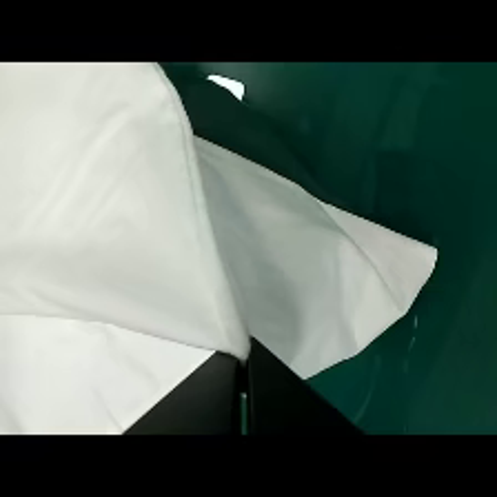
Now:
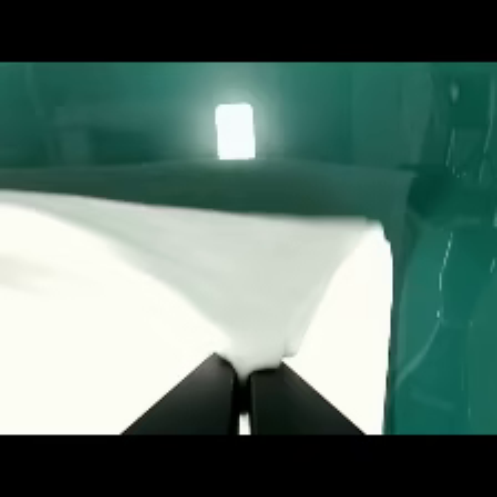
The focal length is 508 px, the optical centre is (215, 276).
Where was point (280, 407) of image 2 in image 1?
on the gripper
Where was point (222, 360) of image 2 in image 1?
on the gripper
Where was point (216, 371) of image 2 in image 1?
on the gripper
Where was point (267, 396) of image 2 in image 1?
on the gripper
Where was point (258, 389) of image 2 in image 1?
on the gripper
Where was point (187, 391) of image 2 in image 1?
on the gripper
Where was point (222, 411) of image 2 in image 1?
on the gripper
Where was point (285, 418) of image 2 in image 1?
on the gripper
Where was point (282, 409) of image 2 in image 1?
on the gripper
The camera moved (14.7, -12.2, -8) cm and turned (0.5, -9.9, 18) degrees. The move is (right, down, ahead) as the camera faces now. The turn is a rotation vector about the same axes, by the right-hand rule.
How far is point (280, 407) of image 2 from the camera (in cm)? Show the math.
Match in image 1: it moves with the camera, so can't triangulate
Depth by eye ≈ 11.5 cm
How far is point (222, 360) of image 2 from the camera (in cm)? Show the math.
Match in image 1: it moves with the camera, so can't triangulate
Depth by eye ≈ 14.5 cm
